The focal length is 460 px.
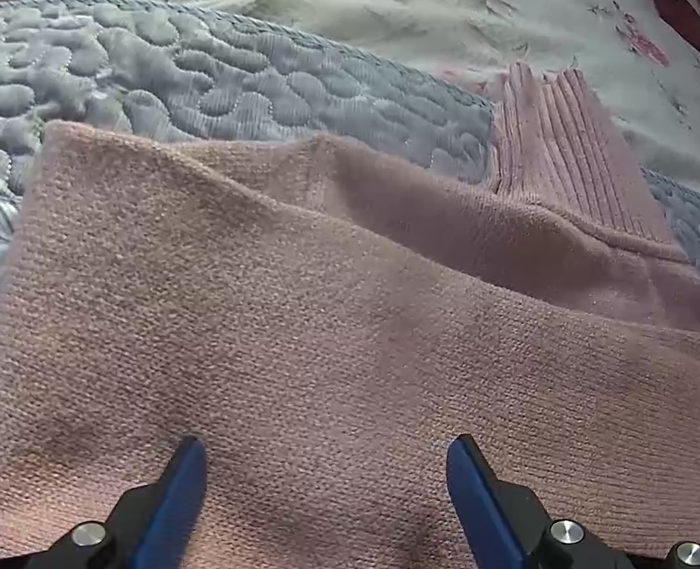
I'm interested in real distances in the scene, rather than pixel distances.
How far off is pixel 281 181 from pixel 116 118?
3.12 inches

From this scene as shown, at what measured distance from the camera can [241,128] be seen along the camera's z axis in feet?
0.64

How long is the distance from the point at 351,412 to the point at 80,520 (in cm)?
8.4

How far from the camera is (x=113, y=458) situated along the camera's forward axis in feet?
0.34

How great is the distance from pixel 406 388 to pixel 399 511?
1.56 inches

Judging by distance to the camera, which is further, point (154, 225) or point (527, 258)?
point (527, 258)

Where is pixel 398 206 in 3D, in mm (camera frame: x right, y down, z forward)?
(20, -32, 186)

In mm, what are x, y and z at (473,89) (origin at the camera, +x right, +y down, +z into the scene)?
(83, -131, 280)

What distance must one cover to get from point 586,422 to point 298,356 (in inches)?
4.89

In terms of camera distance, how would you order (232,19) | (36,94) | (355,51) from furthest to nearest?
(355,51) > (232,19) > (36,94)

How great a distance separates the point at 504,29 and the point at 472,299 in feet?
0.97

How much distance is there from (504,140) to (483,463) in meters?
0.20

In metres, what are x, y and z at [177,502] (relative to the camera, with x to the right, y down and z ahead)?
(-0.037, 0.047, 0.087)

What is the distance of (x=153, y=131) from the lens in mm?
176

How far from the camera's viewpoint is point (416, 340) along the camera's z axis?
0.15 meters

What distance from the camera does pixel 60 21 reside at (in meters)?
0.18

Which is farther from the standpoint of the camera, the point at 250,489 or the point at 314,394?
the point at 314,394

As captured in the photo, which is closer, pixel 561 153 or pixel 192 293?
pixel 192 293

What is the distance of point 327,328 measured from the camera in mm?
144

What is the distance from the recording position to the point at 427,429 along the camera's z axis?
0.463 ft

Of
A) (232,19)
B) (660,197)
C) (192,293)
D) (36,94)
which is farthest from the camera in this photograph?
(660,197)

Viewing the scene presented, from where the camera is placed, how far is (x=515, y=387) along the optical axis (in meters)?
0.16

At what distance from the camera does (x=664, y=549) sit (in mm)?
144
